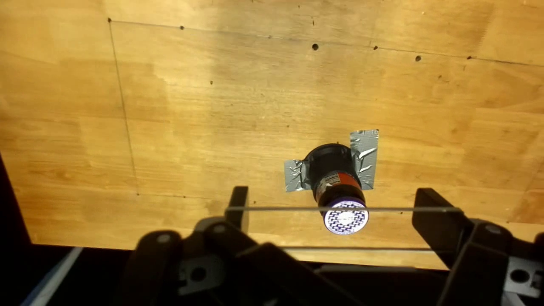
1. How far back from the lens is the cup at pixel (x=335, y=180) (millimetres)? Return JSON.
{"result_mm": 471}
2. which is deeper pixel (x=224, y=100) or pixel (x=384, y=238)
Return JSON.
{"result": "pixel (x=384, y=238)"}
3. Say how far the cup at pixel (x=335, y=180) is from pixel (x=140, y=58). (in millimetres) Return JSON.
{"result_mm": 350}
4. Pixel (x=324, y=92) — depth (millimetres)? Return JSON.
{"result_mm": 501}
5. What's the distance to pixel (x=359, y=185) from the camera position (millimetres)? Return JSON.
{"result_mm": 478}
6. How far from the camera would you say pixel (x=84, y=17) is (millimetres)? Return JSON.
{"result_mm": 446}
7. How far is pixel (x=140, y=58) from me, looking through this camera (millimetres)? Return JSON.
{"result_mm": 473}
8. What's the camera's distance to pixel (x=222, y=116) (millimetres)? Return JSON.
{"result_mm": 517}
